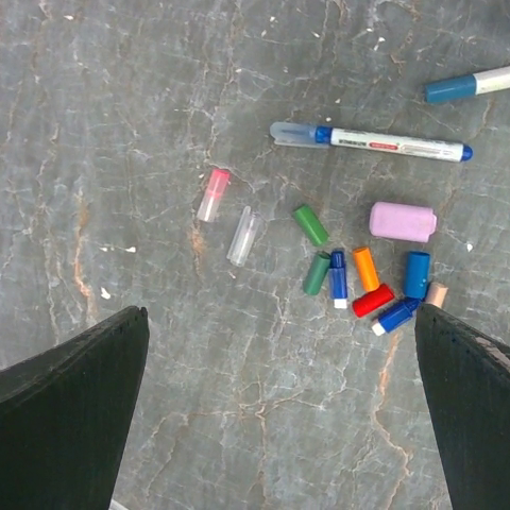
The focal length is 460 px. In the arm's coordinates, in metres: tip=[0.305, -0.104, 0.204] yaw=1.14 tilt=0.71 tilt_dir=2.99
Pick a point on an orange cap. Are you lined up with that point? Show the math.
Orange cap: at (363, 262)
Spot straight below the gripper: (342, 230)
Gap right in the picture ≈ 0.016 m
Gap up in the picture ≈ -0.021 m
Picture right, in the arm's axes = (cos(yaw), sin(yaw)) = (cos(1.14), sin(1.14)) = (0.418, 0.909)
Picture up, in the arm's axes = (-sin(yaw), cos(yaw)) = (-0.909, 0.418)
Move = gap right × picture right + gap up × picture up = 0.016 × (0.418, 0.909) + (-0.021) × (-0.909, 0.418) = (0.026, 0.006) m
Target = tip + move = (0.305, -0.104) + (0.026, 0.006) = (0.331, -0.098) m
Distance to move = √(0.026² + 0.006²) = 0.027 m
Lined up (within 0.02 m)? 0.027 ≥ 0.02, so no
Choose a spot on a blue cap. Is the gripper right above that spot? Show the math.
Blue cap: at (418, 259)
Spot straight below the gripper: (342, 230)
Gap right in the picture ≈ 0.053 m
Gap up in the picture ≈ -0.017 m
Picture right, in the arm's axes = (cos(yaw), sin(yaw)) = (cos(1.14), sin(1.14)) = (0.418, 0.909)
Picture up, in the arm's axes = (-sin(yaw), cos(yaw)) = (-0.909, 0.418)
Move = gap right × picture right + gap up × picture up = 0.053 × (0.418, 0.909) + (-0.017) × (-0.909, 0.418) = (0.038, 0.041) m
Target = tip + move = (0.305, -0.104) + (0.038, 0.041) = (0.343, -0.063) m
Distance to move = √(0.038² + 0.041²) = 0.056 m
Lined up (within 0.02 m)? 0.056 ≥ 0.02, so no
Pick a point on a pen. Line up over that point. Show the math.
Pen: at (299, 135)
Spot straight below the gripper: (342, 230)
Gap right in the picture ≈ -0.030 m
Gap up in the picture ≈ 0.067 m
Picture right, in the arm's axes = (cos(yaw), sin(yaw)) = (cos(1.14), sin(1.14)) = (0.418, 0.909)
Picture up, in the arm's axes = (-sin(yaw), cos(yaw)) = (-0.909, 0.418)
Move = gap right × picture right + gap up × picture up = -0.030 × (0.418, 0.909) + 0.067 × (-0.909, 0.418) = (-0.073, 0.001) m
Target = tip + move = (0.305, -0.104) + (-0.073, 0.001) = (0.232, -0.103) m
Distance to move = √((-0.073)² + 0.001²) = 0.073 m
Already lined up (within 0.02 m)? 0.073 ≥ 0.02, so no
